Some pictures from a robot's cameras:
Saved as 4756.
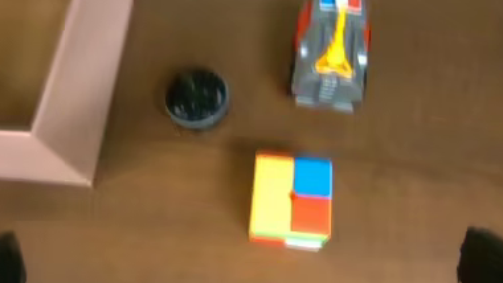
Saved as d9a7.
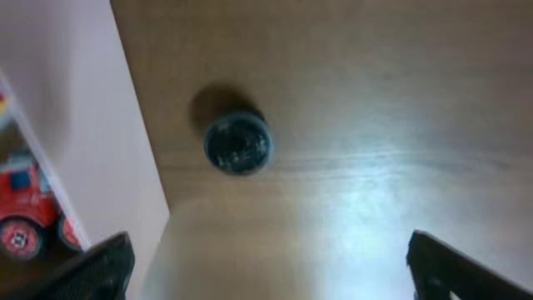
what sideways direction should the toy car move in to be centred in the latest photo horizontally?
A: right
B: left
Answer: A
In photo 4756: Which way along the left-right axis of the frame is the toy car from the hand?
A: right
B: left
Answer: A
